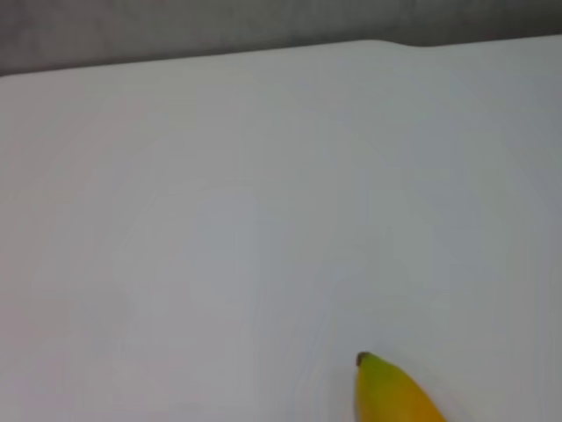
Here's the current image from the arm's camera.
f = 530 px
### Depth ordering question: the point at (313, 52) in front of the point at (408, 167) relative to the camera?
no

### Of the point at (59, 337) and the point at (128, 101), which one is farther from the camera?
point at (128, 101)

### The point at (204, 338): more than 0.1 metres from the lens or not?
yes

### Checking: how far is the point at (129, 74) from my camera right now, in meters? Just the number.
0.560

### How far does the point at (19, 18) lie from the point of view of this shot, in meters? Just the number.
0.512

